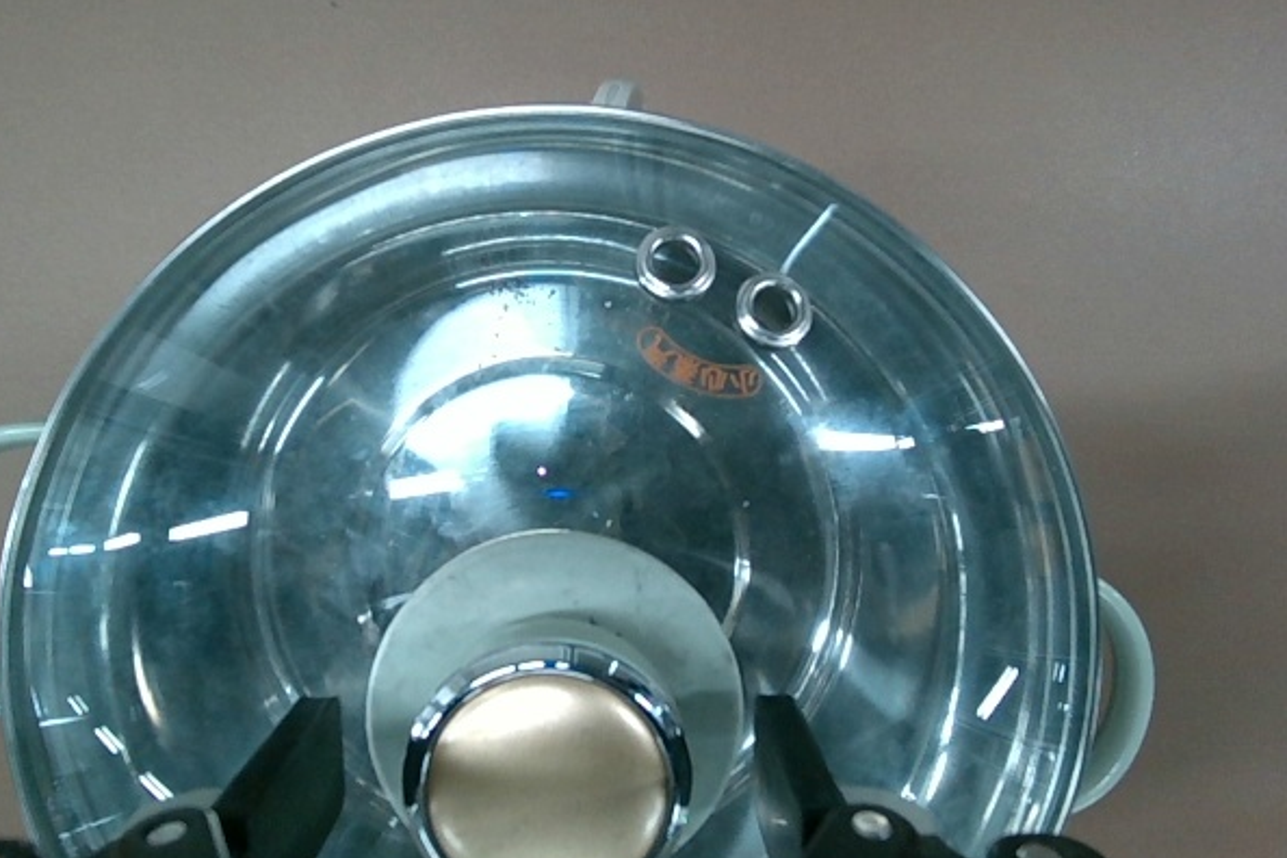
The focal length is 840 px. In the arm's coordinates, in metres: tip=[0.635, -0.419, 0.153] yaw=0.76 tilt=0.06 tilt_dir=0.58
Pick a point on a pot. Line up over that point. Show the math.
Pot: pixel (547, 436)
Going straight down, the gripper lands at: (547, 725)
Offset right in the image ≈ 0.001 m
Offset up in the image ≈ 0.054 m
Image right, in the arm's axes = (cos(yaw), sin(yaw)) = (cos(0.76), sin(0.76)) = (0.725, 0.689)
Image up, in the arm's axes = (-sin(yaw), cos(yaw)) = (-0.689, 0.725)
Move = offset right * image right + offset up * image up = 0.001 * (0.725, 0.689) + 0.054 * (-0.689, 0.725) = (-0.036, 0.040) m
Goal = tip + move = (0.635, -0.419) + (-0.036, 0.040) = (0.599, -0.379) m
Distance to move = sqrt((-0.036)^2 + 0.040^2) = 0.054 m
Lined up before the move (within 0.02 m)? 0.054 >= 0.02, so no
